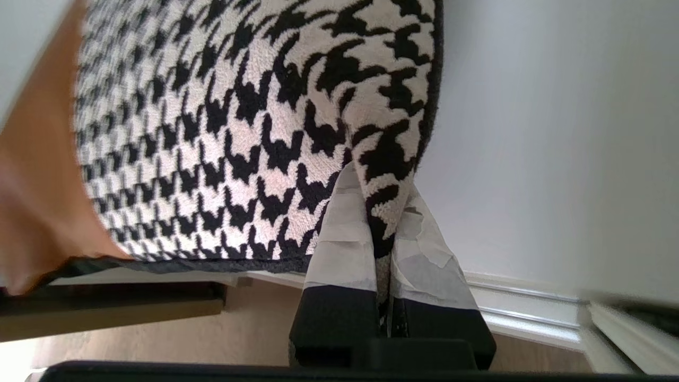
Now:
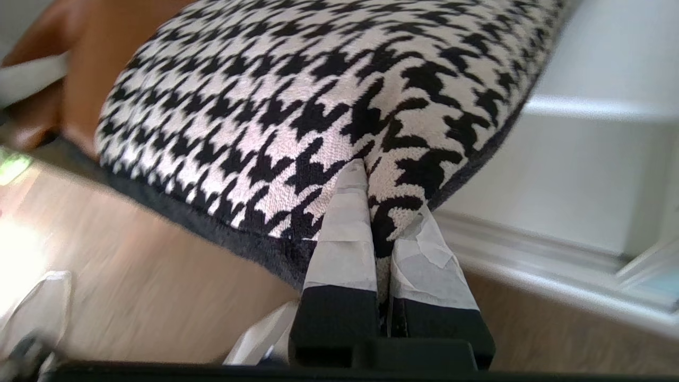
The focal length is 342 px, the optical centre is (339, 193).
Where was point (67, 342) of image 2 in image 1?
out of view
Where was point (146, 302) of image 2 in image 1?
out of view
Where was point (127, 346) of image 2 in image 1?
out of view
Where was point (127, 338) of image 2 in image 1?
out of view
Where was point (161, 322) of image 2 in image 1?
out of view
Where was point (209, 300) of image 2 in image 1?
hidden
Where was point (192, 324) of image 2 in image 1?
out of view
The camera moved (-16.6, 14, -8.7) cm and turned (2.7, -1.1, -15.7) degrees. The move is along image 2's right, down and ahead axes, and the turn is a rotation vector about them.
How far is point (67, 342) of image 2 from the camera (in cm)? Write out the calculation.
In image 1: out of view, so can't triangulate
Estimated depth: about 143.3 cm
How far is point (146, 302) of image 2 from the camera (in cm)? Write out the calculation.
In image 1: out of view, so can't triangulate
Estimated depth: about 128.4 cm
